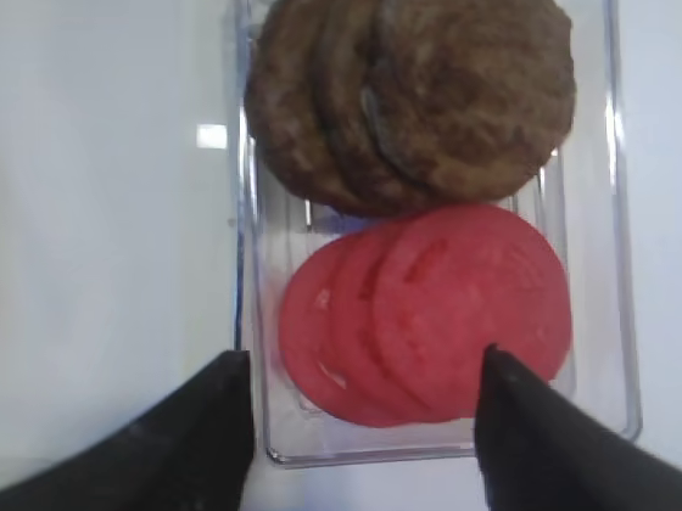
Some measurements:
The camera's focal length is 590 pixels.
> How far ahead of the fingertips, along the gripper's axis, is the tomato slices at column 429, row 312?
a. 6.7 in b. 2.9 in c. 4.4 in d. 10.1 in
c.
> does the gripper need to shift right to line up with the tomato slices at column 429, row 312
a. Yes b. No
a.
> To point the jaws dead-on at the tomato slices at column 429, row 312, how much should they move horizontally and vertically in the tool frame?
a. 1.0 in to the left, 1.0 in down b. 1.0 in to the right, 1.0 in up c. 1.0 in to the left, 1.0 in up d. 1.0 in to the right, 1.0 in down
d.
